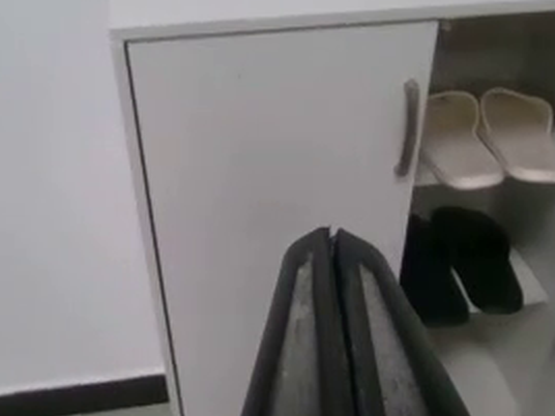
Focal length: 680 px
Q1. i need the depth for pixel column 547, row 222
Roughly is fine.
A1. About 95 centimeters

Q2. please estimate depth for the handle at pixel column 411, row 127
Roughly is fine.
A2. About 64 centimeters

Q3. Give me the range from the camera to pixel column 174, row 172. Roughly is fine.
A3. About 61 centimeters

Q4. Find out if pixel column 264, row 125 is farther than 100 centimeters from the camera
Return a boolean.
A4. False

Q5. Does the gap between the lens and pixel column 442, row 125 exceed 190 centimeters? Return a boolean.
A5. False

